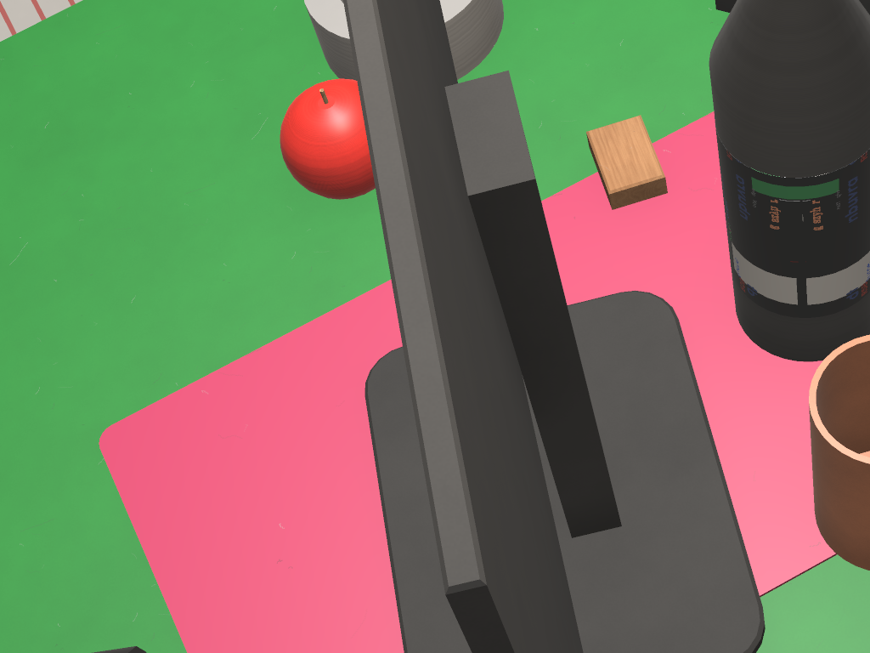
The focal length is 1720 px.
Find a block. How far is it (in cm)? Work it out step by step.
Position in the image: (626, 162)
Opposite edges: (598, 173), (654, 152)
Span in pixels = √((654 - 598)² + (173 - 152)²) = 60 px
True span ≈ 3.3 cm
Depth = focal length · true span / span in pixels = 1720 · 3.3 / 60 = 94.6 cm
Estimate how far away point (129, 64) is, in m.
1.105
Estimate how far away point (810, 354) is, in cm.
87.1
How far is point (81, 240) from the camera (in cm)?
102.8
